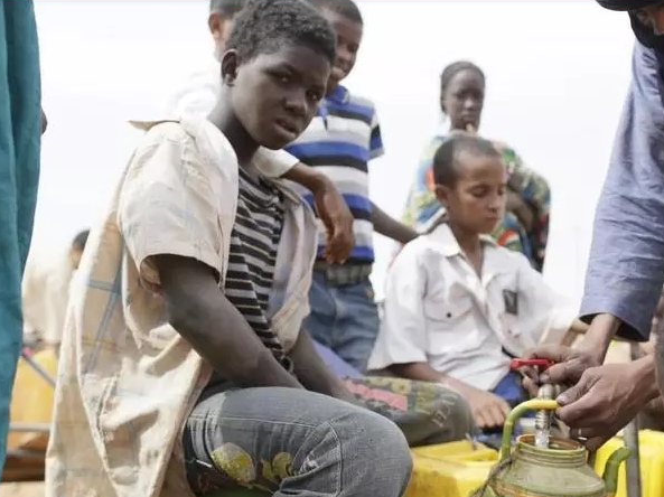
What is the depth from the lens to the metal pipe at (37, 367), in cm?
440.6
